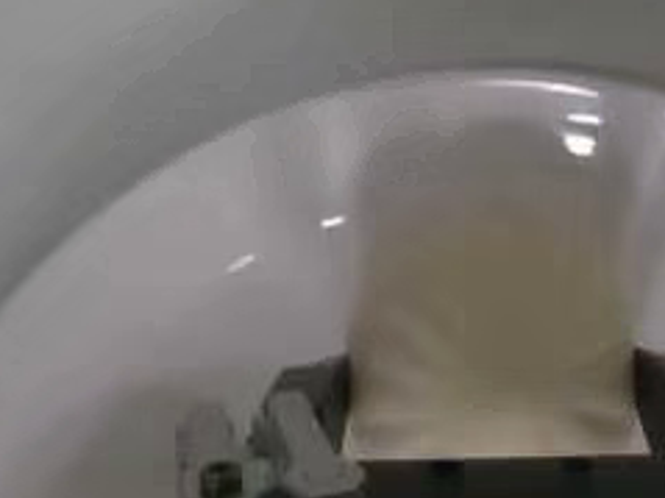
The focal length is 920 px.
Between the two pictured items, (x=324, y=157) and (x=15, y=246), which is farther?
(x=15, y=246)

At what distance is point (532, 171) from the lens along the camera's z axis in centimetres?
23.6

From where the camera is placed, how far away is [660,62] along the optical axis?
0.253 meters

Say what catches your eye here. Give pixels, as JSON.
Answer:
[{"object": "pale bun", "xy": [493, 299]}]

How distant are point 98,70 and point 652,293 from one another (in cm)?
16.6

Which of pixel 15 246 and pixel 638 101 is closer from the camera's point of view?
pixel 638 101

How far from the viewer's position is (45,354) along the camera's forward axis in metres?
0.251

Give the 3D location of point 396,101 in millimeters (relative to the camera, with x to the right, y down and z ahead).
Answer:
(17, -38, 237)

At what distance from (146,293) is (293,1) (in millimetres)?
90

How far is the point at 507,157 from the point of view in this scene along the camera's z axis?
0.238 metres

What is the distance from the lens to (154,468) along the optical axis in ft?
0.852

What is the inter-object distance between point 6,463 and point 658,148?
188 mm

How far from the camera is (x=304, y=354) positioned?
256mm

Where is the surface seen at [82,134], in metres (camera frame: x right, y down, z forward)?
(-0.068, -0.032, 0.267)

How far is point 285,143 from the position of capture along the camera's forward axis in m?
0.241

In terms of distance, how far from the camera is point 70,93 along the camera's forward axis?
26.7 cm

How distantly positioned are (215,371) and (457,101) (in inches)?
3.82
